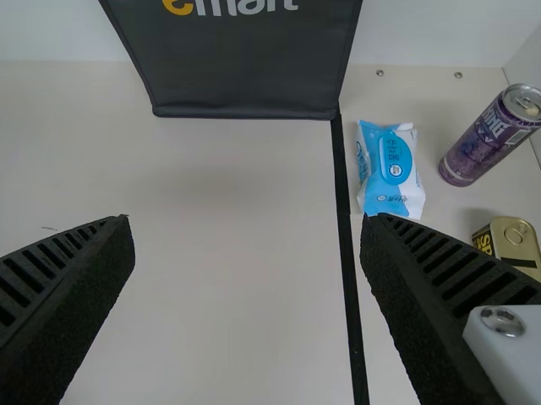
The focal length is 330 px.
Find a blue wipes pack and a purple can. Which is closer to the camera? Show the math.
Blue wipes pack: pixel (391, 169), depth ≈ 43.9 cm
Purple can: pixel (493, 136), depth ≈ 39.1 cm
Depths: 39.1 < 43.9
Closer to the camera: purple can
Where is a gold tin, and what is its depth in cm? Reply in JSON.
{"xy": [512, 244], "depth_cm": 41.0}
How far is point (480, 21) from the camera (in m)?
0.529
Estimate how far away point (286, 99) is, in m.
0.512
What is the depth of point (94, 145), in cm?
51.3
